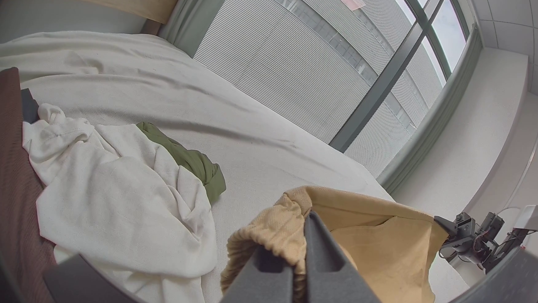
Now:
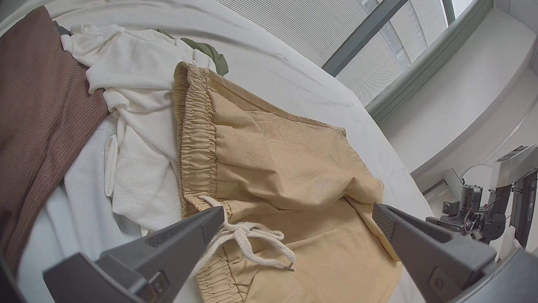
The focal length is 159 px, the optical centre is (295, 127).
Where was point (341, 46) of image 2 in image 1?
[346, 120]
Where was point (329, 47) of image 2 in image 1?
[335, 122]
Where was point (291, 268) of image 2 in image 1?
out of view
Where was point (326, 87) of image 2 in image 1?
[338, 171]
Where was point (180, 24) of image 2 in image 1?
[174, 114]
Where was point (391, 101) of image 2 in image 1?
[403, 168]
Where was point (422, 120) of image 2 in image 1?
[438, 182]
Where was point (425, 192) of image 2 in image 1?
[451, 255]
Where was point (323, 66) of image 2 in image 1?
[331, 142]
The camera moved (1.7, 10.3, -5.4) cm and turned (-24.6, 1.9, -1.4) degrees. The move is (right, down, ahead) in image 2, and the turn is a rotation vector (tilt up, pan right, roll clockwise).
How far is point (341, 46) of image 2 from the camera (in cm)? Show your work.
Same point in image 1: (346, 120)
Lens distortion: too large to triangulate
Depth by eye ~ 132.9 cm
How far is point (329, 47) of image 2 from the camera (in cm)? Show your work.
Same point in image 1: (335, 122)
Lens distortion: too large to triangulate
Depth by eye ~ 131.1 cm
